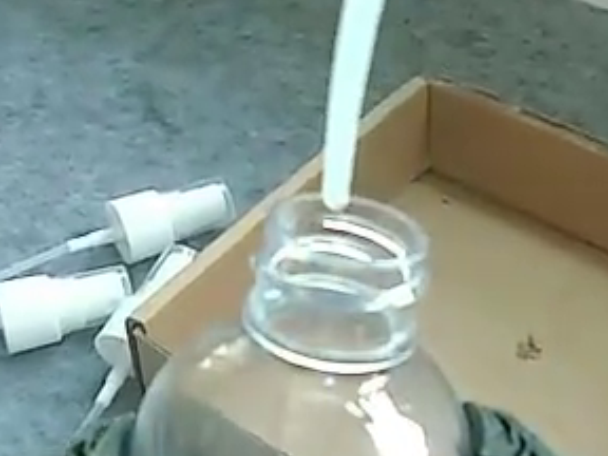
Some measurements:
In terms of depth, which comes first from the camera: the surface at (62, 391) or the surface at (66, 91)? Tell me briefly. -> The surface at (62, 391) is the nearer one.
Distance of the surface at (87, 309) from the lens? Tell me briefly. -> About 11.9 inches.
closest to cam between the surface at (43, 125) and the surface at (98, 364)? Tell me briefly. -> Looks like the surface at (98, 364).
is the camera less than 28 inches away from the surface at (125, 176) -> yes
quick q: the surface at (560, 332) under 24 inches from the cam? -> yes
